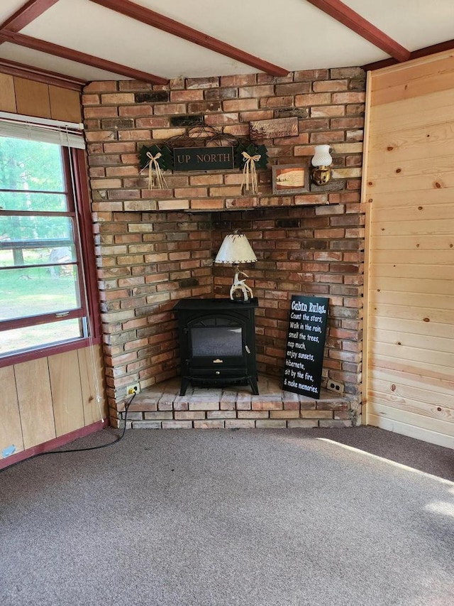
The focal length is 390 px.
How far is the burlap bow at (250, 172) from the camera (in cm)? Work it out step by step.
Edge pixels: (246, 152), (243, 193)
Real span ≈ 27.9 cm
Apparent span = sqrt((246 - 243)^2 + (193 - 152)^2) = 41 px
Distance = focal length * real span / apparent span = 390 * 27.9 / 41 = 265.4 cm
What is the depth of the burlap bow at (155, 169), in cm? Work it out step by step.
Edge pixels: (158, 151), (160, 189)
Real span ≈ 25.6 cm
Apparent span = sqrt((160 - 158)^2 + (189 - 151)^2) = 38 px
Distance = focal length * real span / apparent span = 390 * 25.6 / 38 = 262.7 cm
